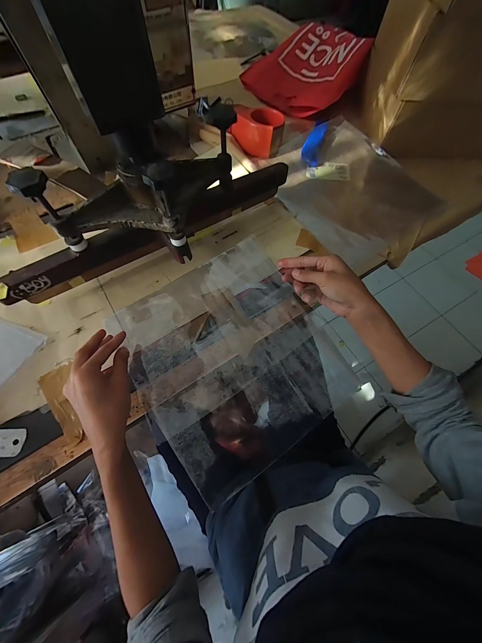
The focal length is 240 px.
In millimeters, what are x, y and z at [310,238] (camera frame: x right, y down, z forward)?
(128, -151, 432)

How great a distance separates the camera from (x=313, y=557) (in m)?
0.247

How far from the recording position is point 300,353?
14.21 inches

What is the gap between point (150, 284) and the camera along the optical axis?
1.296 ft

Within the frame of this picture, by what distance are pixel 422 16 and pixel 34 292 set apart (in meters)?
0.748

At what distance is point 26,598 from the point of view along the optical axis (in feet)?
2.342

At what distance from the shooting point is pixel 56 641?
0.653 m

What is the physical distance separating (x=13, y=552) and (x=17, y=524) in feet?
2.665

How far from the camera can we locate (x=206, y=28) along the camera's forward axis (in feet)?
2.547

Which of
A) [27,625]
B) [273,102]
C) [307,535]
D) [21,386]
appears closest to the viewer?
[307,535]

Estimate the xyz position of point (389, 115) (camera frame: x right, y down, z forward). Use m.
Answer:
(0.305, -0.425, 0.487)

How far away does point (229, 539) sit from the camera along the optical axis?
37.8 centimetres

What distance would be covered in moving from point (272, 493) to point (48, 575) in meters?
0.956

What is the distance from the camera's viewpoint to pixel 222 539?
1.291 ft

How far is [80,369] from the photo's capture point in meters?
0.253

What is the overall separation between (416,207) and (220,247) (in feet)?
1.269

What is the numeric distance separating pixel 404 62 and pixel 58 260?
68.1cm

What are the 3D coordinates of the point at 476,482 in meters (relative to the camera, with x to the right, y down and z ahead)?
(0.238, 0.163, 0.239)

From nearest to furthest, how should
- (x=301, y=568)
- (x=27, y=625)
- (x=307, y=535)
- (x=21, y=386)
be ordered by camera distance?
(x=301, y=568), (x=307, y=535), (x=21, y=386), (x=27, y=625)

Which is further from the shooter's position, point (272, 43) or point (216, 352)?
point (272, 43)

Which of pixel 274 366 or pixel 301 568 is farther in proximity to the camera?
pixel 274 366

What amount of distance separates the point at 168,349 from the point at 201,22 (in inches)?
43.64

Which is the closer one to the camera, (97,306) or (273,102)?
(97,306)
